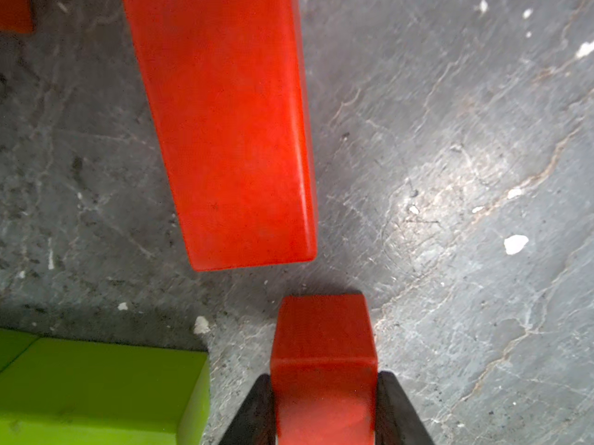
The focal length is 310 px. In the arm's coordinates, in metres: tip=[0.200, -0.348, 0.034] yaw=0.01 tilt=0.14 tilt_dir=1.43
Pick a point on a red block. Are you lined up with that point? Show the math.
Red block: at (210, 4)
Going straight down, the gripper lands at: (325, 396)
Offset right in the picture: about -0.020 m
Offset up in the picture: about 0.094 m
Picture right, in the arm's axes = (cos(yaw), sin(yaw)) = (cos(0.01), sin(0.01)) = (1.000, 0.010)
Picture up, in the arm's axes = (-sin(yaw), cos(yaw)) = (-0.010, 1.000)
Move = offset right * picture right + offset up * picture up = -0.020 * (1.000, 0.010) + 0.094 * (-0.010, 1.000) = (-0.021, 0.094) m
Goal = tip + move = (0.200, -0.348) + (-0.021, 0.094) = (0.179, -0.254) m
Length of the move = sqrt((-0.021)^2 + 0.094^2) = 0.096 m
Lined up (within 0.02 m)? 0.096 >= 0.02, so no
